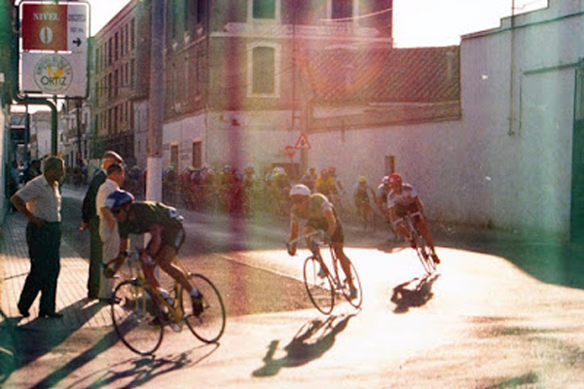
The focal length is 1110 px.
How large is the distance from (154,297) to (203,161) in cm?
4228

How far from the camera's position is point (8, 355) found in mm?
9547

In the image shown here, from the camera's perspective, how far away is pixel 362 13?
53812 mm

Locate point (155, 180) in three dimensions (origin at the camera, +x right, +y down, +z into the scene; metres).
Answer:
(-1.73, -0.18, 14.06)

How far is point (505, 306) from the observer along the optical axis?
13.0 m

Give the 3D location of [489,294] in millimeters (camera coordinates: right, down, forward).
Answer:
(2538, 1284, 14281)

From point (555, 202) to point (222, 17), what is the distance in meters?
27.8

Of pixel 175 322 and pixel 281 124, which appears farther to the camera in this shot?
pixel 281 124

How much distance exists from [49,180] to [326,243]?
3.51 meters

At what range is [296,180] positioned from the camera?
4191 centimetres

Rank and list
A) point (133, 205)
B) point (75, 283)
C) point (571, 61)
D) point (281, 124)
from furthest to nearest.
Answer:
point (281, 124) → point (571, 61) → point (75, 283) → point (133, 205)

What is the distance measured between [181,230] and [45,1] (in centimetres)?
579

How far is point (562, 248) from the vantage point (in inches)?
906

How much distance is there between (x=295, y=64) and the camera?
5116 centimetres

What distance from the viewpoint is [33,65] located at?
14945 mm

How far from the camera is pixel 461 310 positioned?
12641 millimetres

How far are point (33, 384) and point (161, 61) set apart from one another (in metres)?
6.65

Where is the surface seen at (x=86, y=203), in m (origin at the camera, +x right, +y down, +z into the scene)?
(-2.53, 0.11, 13.62)

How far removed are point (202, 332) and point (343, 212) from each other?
83.1ft

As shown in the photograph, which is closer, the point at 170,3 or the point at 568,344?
the point at 568,344

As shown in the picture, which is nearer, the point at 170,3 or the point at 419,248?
the point at 419,248

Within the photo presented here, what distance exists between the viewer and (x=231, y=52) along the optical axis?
170 feet

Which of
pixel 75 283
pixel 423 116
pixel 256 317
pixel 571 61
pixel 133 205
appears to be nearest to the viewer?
pixel 133 205
